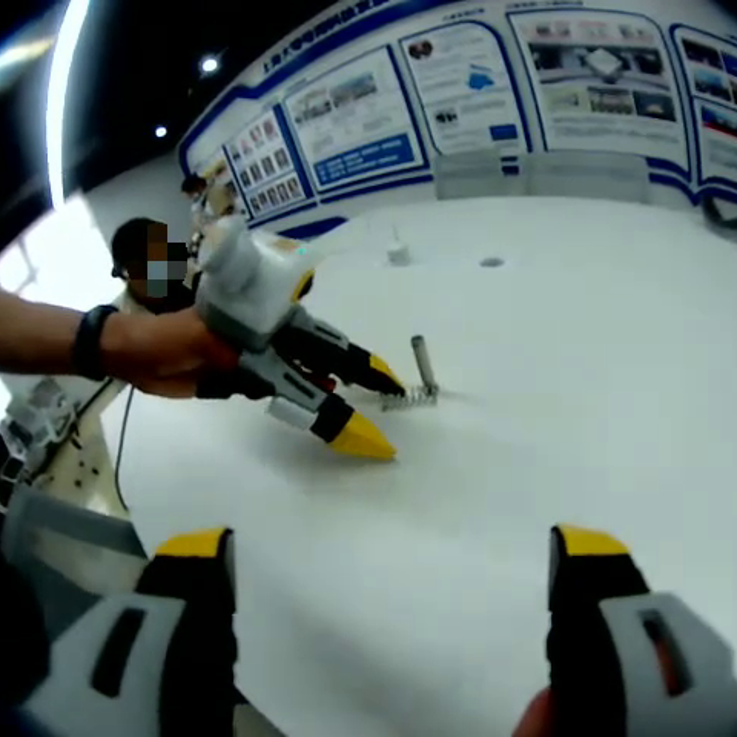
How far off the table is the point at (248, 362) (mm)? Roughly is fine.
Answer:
112 mm
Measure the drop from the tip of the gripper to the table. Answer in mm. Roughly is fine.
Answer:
75 mm
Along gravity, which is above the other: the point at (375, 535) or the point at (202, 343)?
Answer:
the point at (202, 343)
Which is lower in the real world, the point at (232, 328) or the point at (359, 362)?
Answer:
the point at (359, 362)
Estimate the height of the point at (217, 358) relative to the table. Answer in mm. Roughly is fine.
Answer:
121 mm
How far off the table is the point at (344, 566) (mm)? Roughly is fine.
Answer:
0 mm
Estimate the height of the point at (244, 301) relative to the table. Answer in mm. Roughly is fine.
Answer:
149 mm
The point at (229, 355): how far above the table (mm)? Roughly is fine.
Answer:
120 mm
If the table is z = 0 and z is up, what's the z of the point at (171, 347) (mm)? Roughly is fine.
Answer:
142 mm
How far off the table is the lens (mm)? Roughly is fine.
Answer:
199 mm
